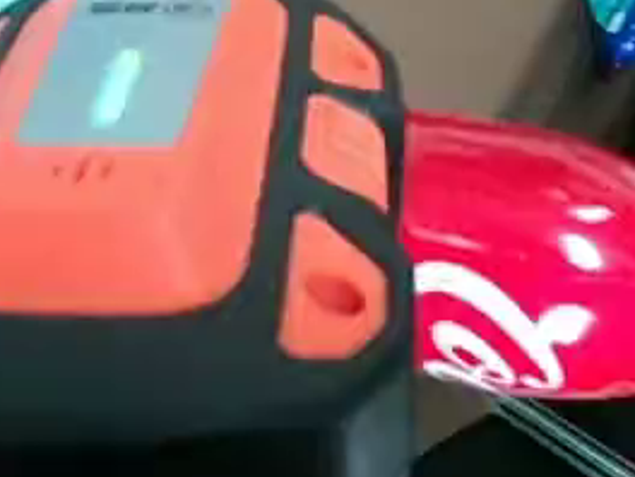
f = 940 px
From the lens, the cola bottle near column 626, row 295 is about 0.185 meters away.
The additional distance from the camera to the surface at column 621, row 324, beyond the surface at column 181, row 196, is 0.103 meters.
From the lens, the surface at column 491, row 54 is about 0.892 meters away.
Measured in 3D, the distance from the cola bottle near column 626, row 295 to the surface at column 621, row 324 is 0.006 meters.
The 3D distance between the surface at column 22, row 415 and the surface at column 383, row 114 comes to 0.059 meters.
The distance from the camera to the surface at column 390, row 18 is 0.738 meters.
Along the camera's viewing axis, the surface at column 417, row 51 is 0.792 meters out.
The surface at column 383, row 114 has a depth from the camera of 0.110 meters.
